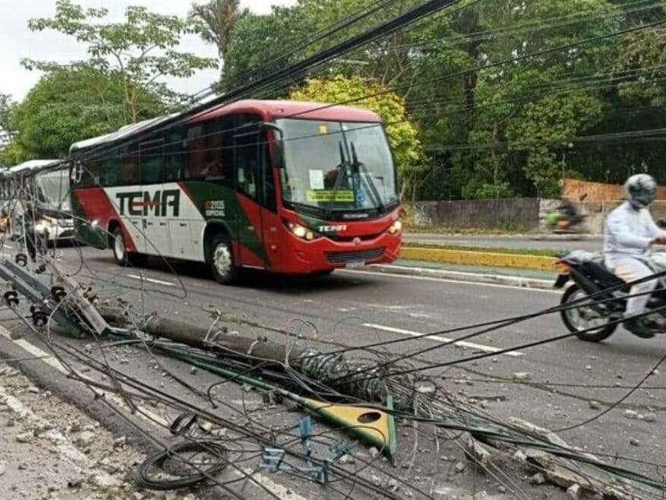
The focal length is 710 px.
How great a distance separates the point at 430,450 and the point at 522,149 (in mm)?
28399

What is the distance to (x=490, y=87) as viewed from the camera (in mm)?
30525

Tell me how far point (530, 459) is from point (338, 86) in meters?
21.0

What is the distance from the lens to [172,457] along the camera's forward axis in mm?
4229

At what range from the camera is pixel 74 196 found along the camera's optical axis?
1920 centimetres

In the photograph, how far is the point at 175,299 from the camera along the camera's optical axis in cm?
1105

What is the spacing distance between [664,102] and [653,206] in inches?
167

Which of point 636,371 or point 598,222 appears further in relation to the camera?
point 598,222

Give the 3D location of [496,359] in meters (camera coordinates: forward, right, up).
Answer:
(6.62, 1.52, -1.02)

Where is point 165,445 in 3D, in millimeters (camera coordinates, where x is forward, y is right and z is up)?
(4457, -1065, -1240)

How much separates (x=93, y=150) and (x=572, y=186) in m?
22.5

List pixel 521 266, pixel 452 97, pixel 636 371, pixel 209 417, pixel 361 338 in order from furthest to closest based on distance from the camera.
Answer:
1. pixel 452 97
2. pixel 521 266
3. pixel 361 338
4. pixel 636 371
5. pixel 209 417

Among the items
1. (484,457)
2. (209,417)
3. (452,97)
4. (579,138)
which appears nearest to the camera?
(484,457)

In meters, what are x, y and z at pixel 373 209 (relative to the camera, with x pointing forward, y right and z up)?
(11.54, 0.65, 0.66)

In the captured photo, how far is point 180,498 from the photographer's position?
3.77 meters

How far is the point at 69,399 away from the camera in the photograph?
222 inches

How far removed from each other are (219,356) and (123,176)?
10581 millimetres

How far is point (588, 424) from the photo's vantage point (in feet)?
15.8

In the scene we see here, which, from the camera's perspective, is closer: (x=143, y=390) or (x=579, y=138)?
(x=143, y=390)

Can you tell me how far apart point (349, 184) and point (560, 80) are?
2001cm

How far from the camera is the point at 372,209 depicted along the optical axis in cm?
1153

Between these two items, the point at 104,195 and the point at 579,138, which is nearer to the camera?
the point at 104,195

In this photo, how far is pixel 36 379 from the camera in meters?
6.26
